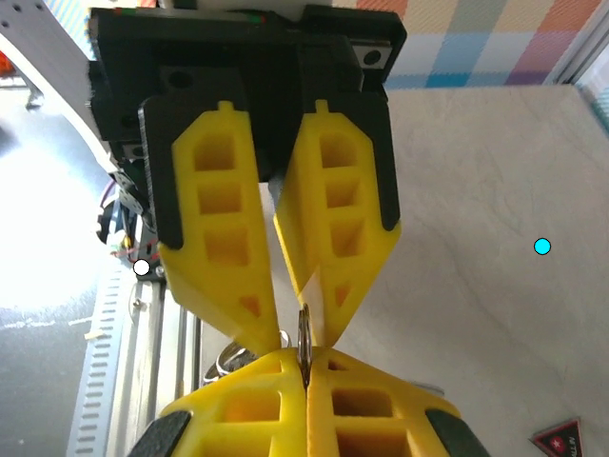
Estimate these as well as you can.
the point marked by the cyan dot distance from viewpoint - 22 inches.
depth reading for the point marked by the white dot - 20 inches.
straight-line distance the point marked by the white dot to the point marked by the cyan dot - 22 inches.
